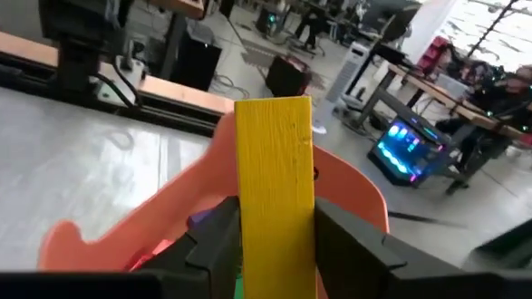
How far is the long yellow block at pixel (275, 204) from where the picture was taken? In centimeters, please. 10 cm
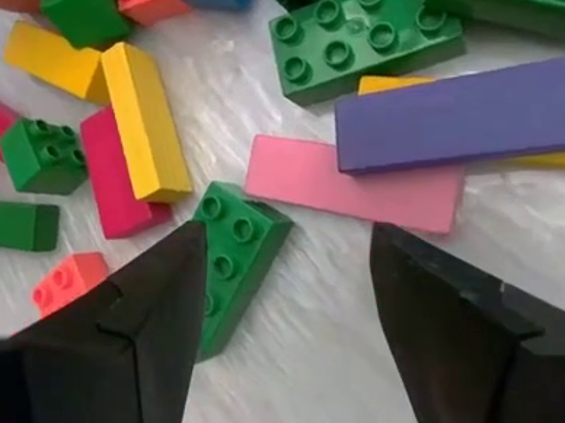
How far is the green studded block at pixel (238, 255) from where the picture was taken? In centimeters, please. 18 cm
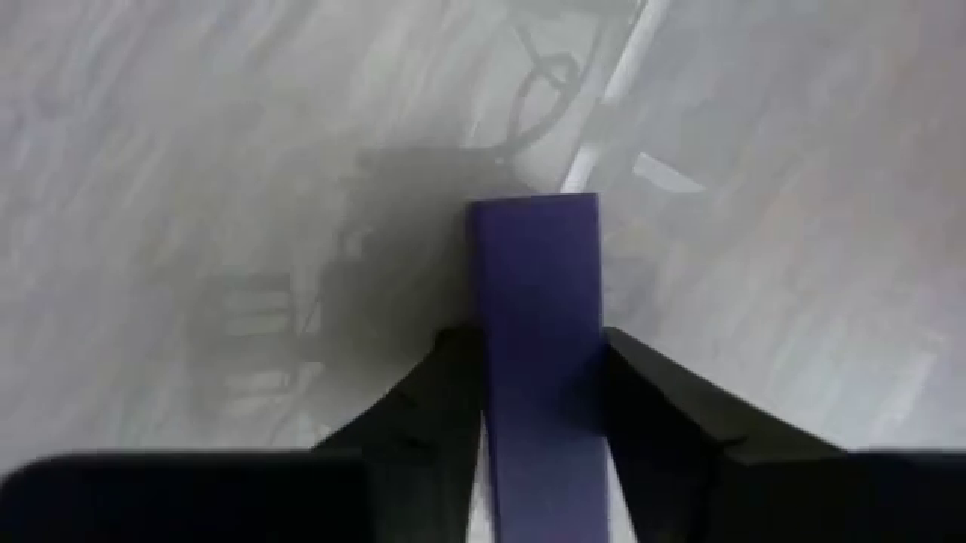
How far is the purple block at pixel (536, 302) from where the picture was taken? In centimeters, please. 9 cm
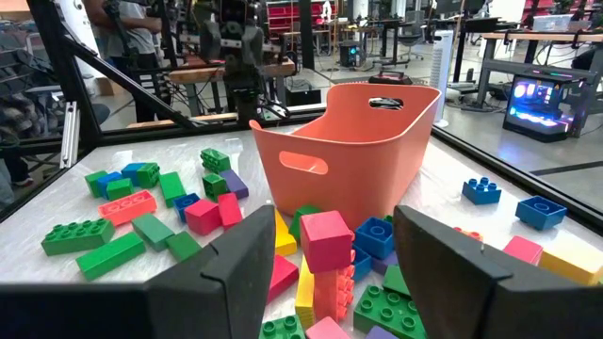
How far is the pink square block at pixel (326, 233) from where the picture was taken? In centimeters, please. 21 cm
